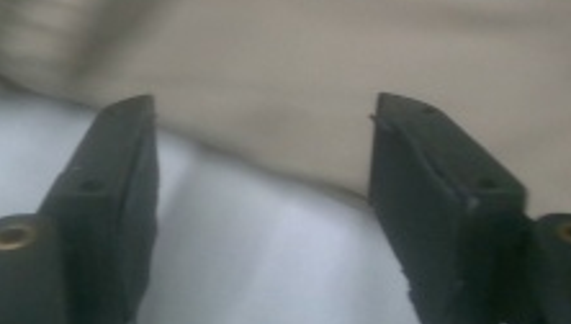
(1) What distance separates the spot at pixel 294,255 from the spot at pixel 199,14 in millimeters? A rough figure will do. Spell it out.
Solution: sixty-seven millimetres
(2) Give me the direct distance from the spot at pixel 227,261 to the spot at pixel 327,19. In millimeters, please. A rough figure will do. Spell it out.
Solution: seventy-five millimetres
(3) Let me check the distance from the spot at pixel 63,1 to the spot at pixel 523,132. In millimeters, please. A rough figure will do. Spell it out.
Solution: one hundred twenty-four millimetres
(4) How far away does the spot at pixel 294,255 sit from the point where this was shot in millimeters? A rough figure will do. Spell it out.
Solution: one hundred thirty-six millimetres
